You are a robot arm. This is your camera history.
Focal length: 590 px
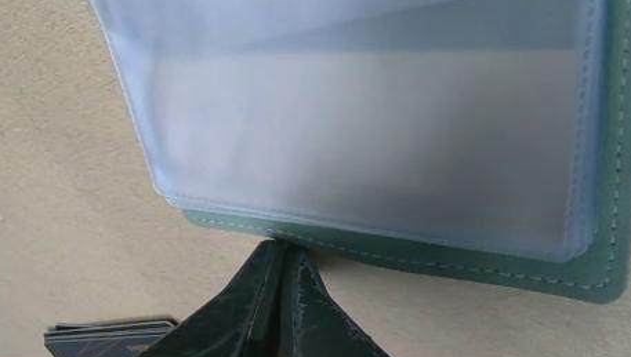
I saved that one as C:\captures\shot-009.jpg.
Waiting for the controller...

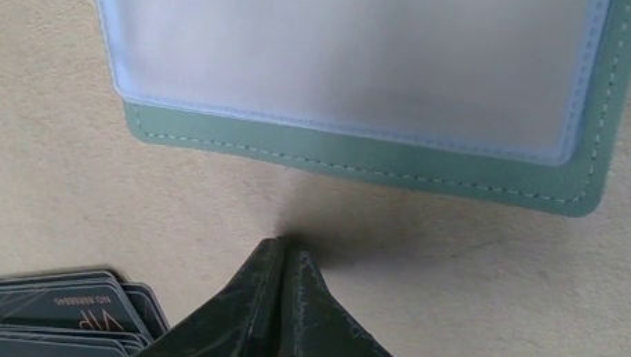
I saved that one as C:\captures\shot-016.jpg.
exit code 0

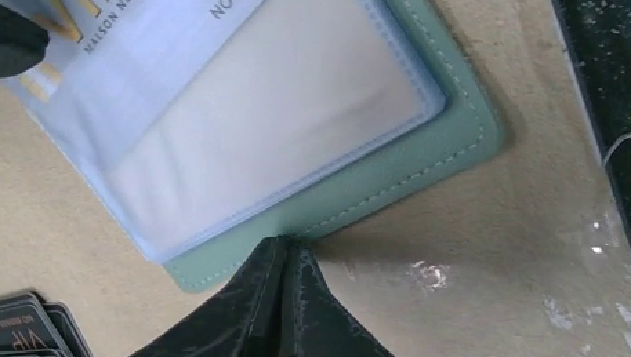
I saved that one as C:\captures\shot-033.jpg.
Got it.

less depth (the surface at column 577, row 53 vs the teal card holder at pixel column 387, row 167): the surface at column 577, row 53
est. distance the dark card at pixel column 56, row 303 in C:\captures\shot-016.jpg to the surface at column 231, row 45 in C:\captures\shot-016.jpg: 4.8 inches
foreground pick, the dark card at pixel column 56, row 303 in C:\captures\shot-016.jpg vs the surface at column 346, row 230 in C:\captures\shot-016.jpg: the surface at column 346, row 230 in C:\captures\shot-016.jpg
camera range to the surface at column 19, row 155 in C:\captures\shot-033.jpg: 7.2 inches
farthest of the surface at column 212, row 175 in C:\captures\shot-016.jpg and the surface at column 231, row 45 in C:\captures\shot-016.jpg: the surface at column 212, row 175 in C:\captures\shot-016.jpg
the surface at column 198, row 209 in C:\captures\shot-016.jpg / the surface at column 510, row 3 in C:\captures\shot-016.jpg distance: 3.7 inches
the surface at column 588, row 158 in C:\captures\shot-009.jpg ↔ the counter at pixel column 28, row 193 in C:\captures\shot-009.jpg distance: 6.6 inches
